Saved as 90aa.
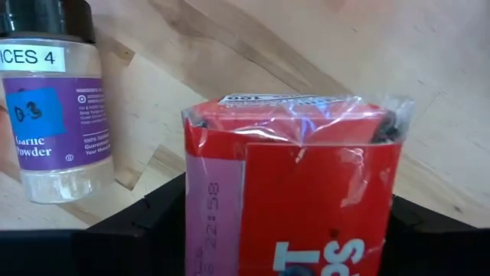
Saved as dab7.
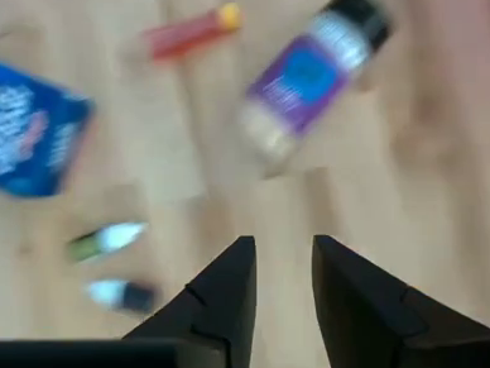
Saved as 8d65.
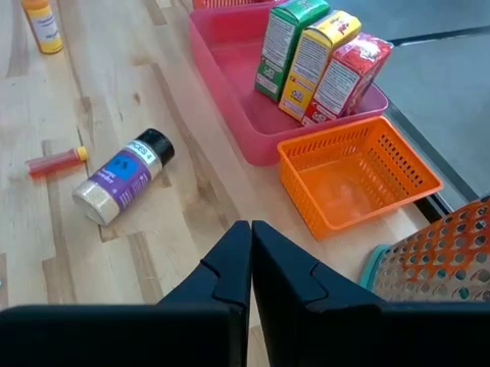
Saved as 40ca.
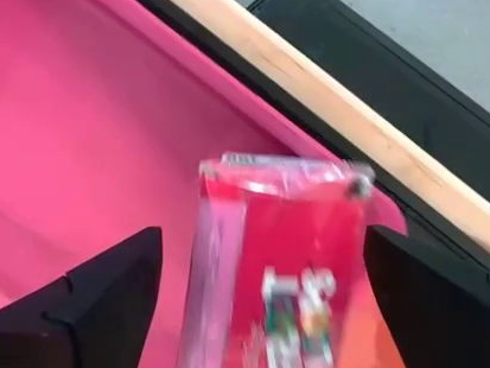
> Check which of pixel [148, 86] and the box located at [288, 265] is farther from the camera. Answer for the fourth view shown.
pixel [148, 86]
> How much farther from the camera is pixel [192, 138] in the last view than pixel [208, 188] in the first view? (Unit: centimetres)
15 cm
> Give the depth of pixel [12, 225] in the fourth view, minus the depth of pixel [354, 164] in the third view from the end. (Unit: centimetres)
-6 cm
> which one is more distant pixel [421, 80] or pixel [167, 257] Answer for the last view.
pixel [421, 80]
